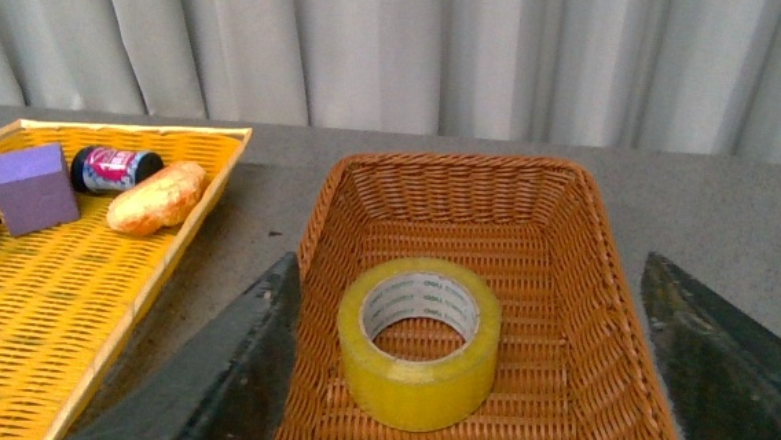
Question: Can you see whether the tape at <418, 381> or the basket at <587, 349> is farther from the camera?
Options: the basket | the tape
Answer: the basket

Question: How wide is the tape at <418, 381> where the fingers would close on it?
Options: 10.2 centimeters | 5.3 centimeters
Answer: 10.2 centimeters

